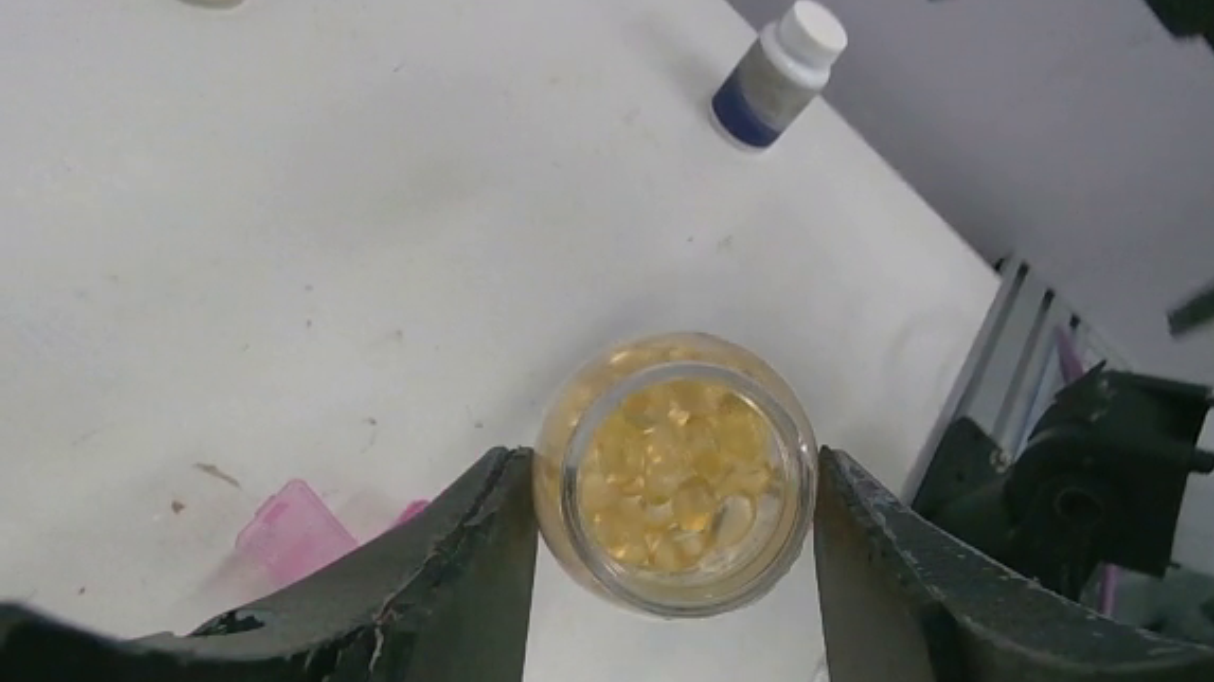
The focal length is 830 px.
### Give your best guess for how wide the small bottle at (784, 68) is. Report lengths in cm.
4.8 centimeters

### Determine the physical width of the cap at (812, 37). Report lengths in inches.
1.5 inches

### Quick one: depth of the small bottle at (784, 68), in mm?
483 millimeters

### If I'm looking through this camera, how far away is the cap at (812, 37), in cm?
47.3 centimeters

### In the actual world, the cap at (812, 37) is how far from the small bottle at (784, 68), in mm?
23 millimeters

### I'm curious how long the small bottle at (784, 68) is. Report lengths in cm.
9.1 centimeters

